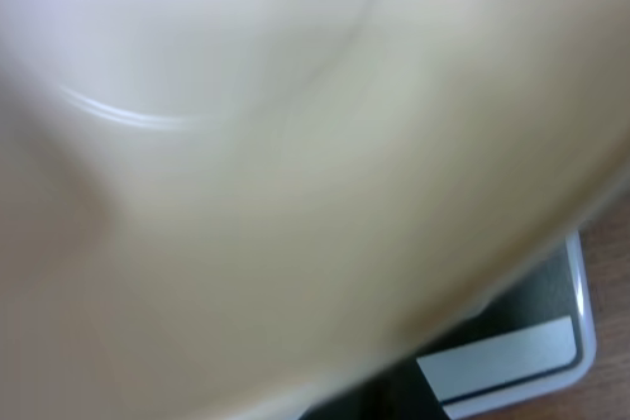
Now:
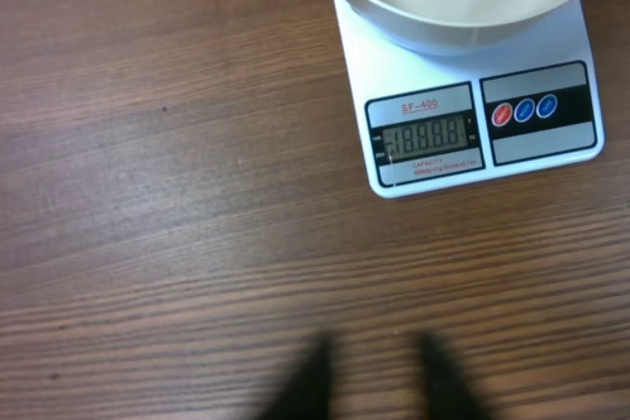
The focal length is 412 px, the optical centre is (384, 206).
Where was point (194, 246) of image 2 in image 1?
out of view
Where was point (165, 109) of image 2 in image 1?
out of view
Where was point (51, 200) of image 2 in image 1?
out of view
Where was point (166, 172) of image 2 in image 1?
out of view
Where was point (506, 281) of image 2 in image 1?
out of view
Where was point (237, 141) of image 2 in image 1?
out of view
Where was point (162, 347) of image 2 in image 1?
out of view
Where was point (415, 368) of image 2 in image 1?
out of view
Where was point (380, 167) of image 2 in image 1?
out of view
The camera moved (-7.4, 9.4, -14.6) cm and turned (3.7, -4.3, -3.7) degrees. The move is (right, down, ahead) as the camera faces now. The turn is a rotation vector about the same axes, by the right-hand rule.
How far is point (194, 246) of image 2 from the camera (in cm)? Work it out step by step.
Match in image 1: out of view, so can't triangulate
Depth ≈ 27.6 cm
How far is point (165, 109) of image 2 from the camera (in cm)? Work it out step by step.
Match in image 1: out of view, so can't triangulate
Depth ≈ 27.9 cm
